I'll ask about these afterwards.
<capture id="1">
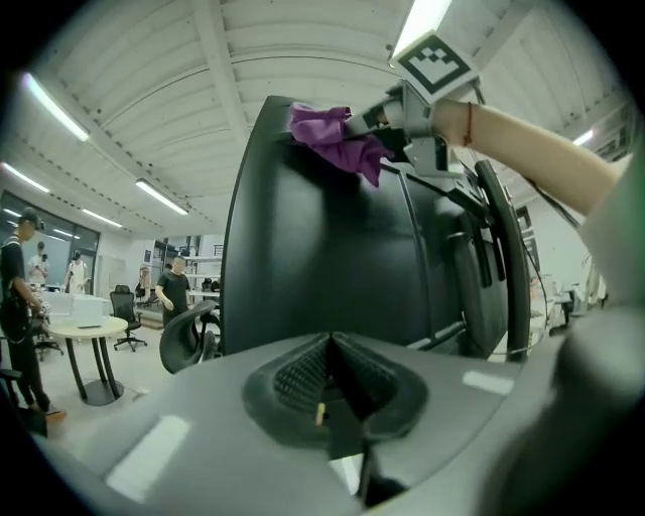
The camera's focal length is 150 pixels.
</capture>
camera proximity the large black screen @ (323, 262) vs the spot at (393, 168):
The large black screen @ (323, 262).
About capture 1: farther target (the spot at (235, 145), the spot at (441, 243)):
The spot at (235, 145).
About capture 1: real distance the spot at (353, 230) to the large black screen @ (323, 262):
64 millimeters.
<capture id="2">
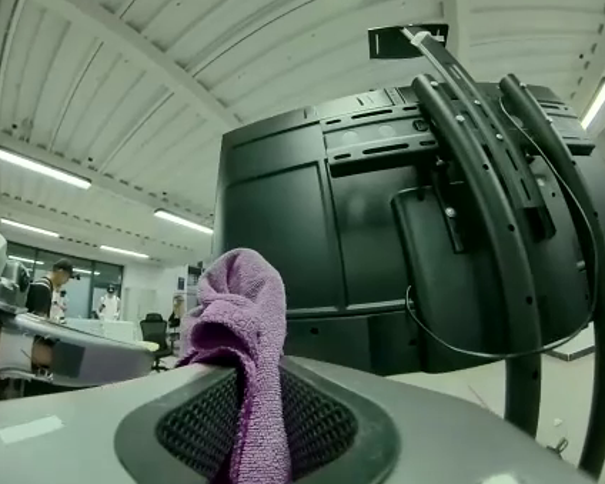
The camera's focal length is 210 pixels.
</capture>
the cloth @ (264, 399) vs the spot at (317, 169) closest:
The cloth @ (264, 399).
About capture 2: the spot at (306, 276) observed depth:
395 millimeters.
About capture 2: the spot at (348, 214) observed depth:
418 millimeters.
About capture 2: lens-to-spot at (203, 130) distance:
1939 millimeters.
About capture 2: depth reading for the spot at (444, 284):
317 millimeters.
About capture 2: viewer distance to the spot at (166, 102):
1507 millimeters.
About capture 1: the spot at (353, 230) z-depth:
204 millimeters.
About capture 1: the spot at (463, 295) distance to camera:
252 millimeters.
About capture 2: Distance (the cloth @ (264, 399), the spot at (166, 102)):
2295 millimeters.
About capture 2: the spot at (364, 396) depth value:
66 millimeters.
